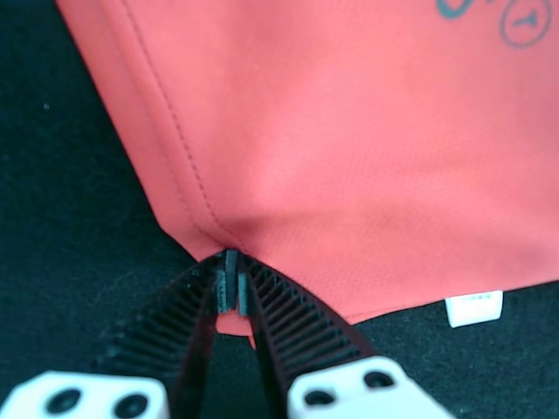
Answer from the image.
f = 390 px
### Please tell me the depth of the red shirt at column 349, row 157 as seen from the camera. Use cm. Answer in a sentence.
From the viewpoint of this photo, the red shirt at column 349, row 157 is 14 centimeters away.

### From point column 462, row 246, how far is point column 47, row 142 (cm)? Answer in a sentence.
A straight line from point column 462, row 246 to point column 47, row 142 would be 16 centimeters long.

### What is the depth value of point column 32, row 113 (cm)? Answer in a sentence.
Point column 32, row 113 appears at a camera distance of 13 centimeters.

### How far is point column 47, row 142 from where the picture was taken (cm)? Answer in a sentence.
The camera is separated from point column 47, row 142 by 13 centimeters.

### camera to point column 17, row 216 distance pls
Use cm. Answer in a sentence.
The camera is separated from point column 17, row 216 by 14 centimeters.

### What's the camera depth reading for point column 373, row 90 (cm)? Answer in a sentence.
From where the picture was taken, point column 373, row 90 is about 14 centimeters away.

### closer to camera: point column 90, row 74 or point column 462, row 246? Answer in a sentence.
Between point column 90, row 74 and point column 462, row 246, the one that comes first in depth is point column 90, row 74.

### How far back from the lens is point column 427, row 288 (cm)? Answer in a sentence.
Point column 427, row 288 appears at a camera distance of 16 centimeters.

